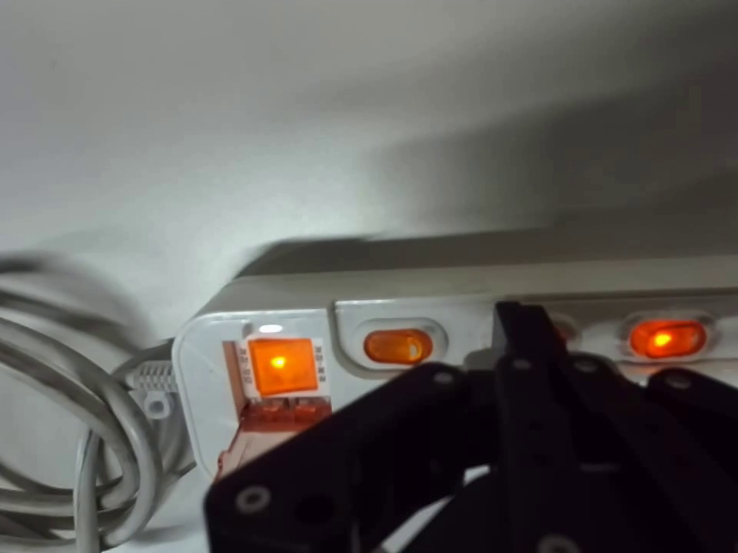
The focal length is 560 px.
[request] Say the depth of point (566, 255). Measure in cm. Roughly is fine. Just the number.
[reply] 20
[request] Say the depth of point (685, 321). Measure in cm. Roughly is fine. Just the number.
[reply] 16
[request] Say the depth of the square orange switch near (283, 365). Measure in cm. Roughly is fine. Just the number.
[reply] 19
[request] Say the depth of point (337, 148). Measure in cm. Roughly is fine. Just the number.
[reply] 20
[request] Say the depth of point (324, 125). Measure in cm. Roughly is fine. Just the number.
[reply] 20
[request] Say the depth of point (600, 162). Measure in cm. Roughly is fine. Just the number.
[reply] 19
